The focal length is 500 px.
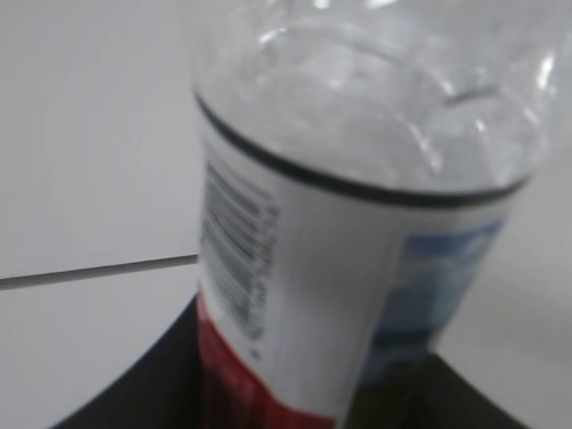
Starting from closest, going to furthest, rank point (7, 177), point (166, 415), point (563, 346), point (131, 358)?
point (166, 415) → point (563, 346) → point (7, 177) → point (131, 358)

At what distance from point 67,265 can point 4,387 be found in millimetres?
71

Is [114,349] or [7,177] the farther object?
[114,349]

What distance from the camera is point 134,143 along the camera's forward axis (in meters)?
0.295

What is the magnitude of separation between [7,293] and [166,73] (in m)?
0.151

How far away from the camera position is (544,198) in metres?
0.199

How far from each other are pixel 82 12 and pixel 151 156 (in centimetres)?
8.7

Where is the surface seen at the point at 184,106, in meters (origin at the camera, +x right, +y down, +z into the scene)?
(-0.065, -0.068, 0.313)

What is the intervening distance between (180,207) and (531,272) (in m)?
0.207

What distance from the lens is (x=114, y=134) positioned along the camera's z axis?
0.937 feet

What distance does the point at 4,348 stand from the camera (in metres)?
0.268

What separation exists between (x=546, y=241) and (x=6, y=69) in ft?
0.845

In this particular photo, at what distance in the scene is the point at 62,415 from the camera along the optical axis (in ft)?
0.979

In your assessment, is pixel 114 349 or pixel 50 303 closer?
pixel 50 303

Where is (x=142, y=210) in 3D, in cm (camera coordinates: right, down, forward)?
(-8.8, -0.3, 30.5)

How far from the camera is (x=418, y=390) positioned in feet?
0.267

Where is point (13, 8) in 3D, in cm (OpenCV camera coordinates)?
(-13.3, -10.1, 24.1)

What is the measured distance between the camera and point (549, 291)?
0.657 feet

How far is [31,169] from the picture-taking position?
25.9cm

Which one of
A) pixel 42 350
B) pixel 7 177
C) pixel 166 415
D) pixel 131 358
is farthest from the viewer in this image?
pixel 131 358

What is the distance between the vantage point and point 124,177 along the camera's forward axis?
0.294 m

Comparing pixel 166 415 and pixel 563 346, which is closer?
pixel 166 415

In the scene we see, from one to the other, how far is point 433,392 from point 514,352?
15.3 cm
